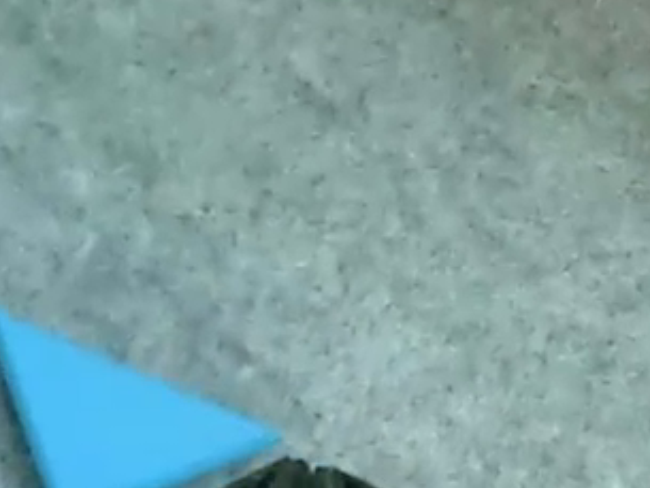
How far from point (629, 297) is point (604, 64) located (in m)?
0.050

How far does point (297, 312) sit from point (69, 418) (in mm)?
42

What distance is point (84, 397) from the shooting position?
0.140 m

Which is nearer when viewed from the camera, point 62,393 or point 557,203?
point 62,393

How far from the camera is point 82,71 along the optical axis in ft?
0.554

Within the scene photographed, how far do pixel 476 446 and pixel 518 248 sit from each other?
3.9 cm

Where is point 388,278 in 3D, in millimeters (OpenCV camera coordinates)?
(11, 6, 168)

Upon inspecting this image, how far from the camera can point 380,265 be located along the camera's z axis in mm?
169

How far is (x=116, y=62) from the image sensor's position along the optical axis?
171 mm

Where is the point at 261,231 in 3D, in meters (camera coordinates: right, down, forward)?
(-0.011, -0.002, 0.166)

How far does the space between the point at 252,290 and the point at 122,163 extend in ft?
0.100

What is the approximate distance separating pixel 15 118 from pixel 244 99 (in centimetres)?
3.8

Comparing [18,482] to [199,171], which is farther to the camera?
[199,171]

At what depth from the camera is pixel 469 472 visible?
0.159m

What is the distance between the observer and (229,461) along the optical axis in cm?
14.3

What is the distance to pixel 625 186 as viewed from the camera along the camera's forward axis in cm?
18.8

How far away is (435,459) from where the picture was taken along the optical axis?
158 mm

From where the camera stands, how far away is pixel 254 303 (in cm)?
16.1

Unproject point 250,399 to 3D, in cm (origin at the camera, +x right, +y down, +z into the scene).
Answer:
(-1.2, 2.5, 15.5)

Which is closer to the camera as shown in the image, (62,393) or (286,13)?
(62,393)

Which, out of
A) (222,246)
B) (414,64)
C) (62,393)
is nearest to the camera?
(62,393)

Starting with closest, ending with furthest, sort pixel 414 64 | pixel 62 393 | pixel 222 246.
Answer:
pixel 62 393, pixel 222 246, pixel 414 64

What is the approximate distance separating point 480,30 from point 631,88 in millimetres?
34
